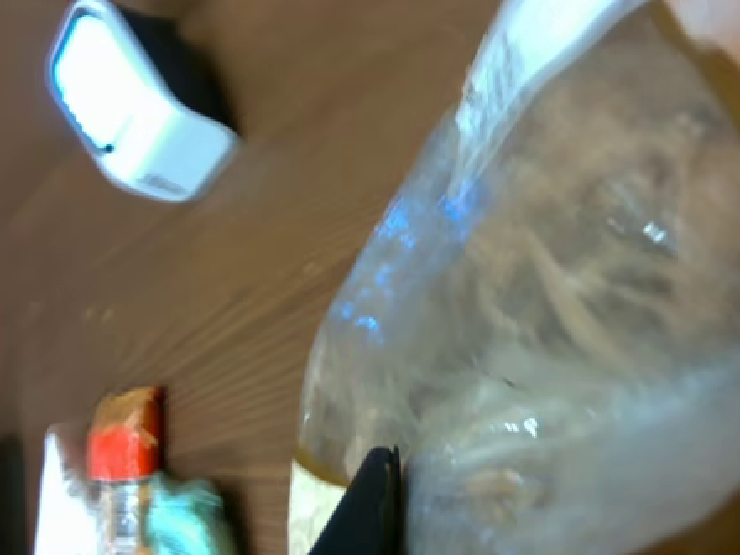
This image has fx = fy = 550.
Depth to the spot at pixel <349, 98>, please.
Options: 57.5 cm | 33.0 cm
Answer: 33.0 cm
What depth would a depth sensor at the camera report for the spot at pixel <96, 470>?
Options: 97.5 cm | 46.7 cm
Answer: 46.7 cm
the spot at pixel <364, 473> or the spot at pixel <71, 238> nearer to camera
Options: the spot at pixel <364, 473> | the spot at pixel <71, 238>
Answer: the spot at pixel <364, 473>
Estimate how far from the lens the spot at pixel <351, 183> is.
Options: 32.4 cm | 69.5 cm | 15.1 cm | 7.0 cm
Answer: 32.4 cm
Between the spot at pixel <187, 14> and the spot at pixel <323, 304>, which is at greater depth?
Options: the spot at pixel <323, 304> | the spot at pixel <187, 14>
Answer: the spot at pixel <187, 14>
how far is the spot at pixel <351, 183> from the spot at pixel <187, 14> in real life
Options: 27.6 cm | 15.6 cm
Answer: 27.6 cm
